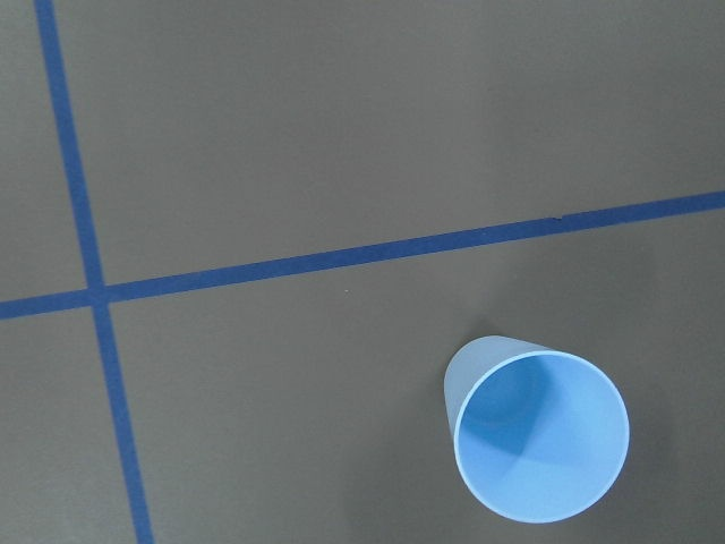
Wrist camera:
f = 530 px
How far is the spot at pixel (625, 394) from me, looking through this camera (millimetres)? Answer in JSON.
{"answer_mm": 318}
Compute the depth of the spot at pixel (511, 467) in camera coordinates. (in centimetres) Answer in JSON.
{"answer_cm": 27.4}
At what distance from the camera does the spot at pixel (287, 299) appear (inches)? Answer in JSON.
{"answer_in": 12.0}
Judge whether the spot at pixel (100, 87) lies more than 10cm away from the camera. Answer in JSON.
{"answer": true}
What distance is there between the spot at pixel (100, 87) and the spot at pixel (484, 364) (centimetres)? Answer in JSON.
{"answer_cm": 25.3}
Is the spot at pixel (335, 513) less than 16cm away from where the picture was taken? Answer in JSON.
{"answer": false}
